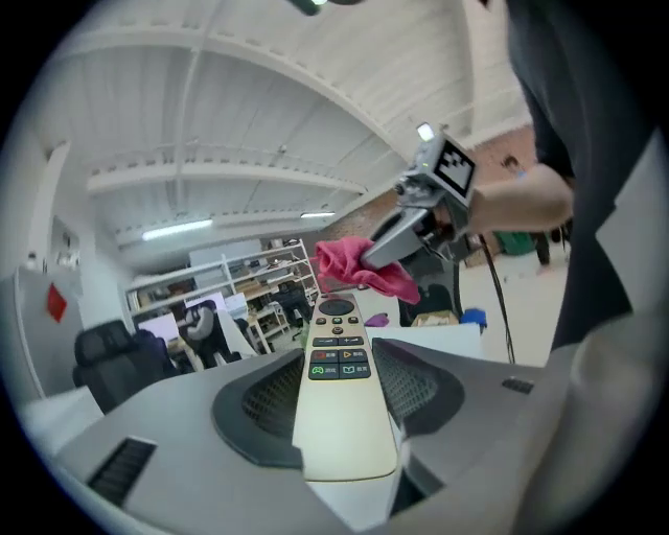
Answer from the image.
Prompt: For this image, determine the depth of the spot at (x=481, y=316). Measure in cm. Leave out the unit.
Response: 56.1

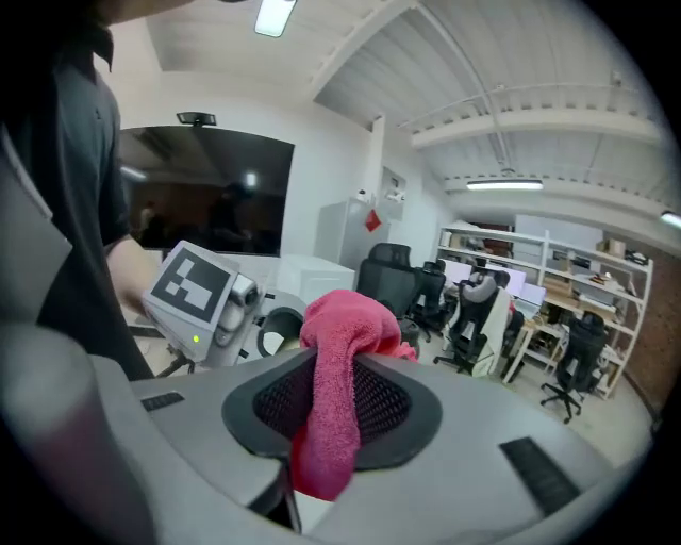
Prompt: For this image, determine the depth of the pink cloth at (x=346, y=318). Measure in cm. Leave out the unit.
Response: 10.2

